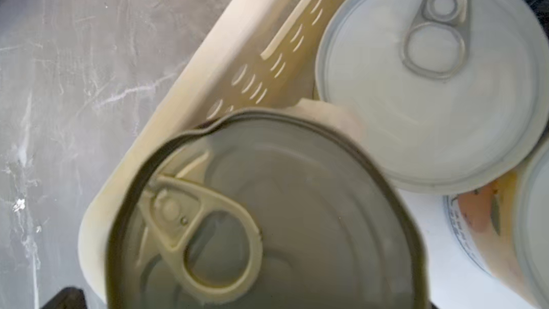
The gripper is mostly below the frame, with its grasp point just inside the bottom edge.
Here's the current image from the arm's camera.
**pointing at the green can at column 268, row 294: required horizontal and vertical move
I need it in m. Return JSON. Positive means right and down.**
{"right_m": 0.007, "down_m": -0.019}

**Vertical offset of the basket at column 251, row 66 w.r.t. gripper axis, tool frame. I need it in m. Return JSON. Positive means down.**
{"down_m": -0.043}

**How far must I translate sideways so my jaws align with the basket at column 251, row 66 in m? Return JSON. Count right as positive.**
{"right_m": 0.006}

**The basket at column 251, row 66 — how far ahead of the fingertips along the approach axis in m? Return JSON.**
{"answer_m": 0.063}

